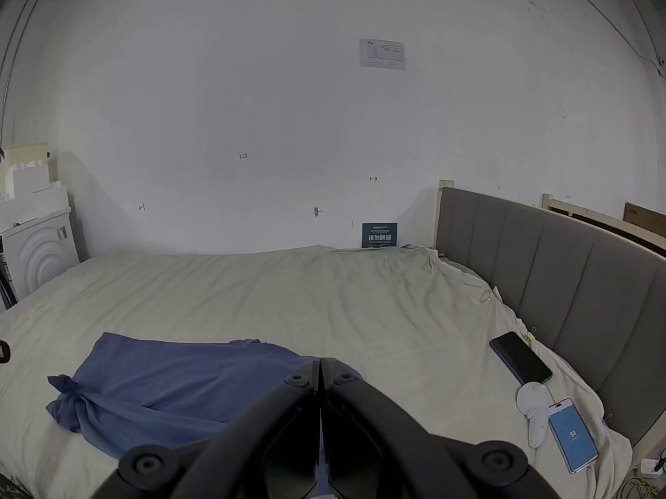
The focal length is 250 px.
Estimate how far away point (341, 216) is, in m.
1.173
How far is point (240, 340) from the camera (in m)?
0.528
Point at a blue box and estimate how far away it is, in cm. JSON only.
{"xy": [377, 235], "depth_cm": 120.6}
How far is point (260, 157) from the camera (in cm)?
106.8
